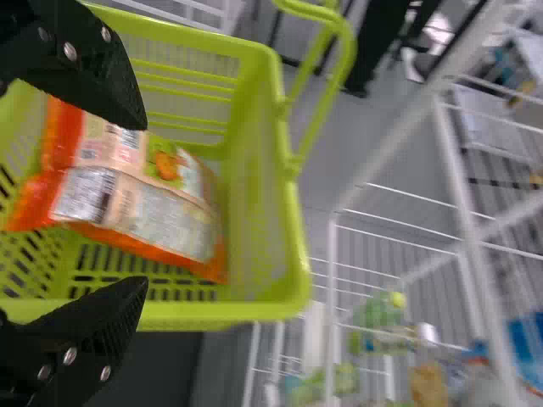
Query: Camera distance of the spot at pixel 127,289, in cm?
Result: 15.6 centimetres.
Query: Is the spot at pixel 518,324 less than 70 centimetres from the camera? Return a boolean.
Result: True
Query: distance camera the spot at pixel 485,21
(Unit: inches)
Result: 11.3 inches or so.
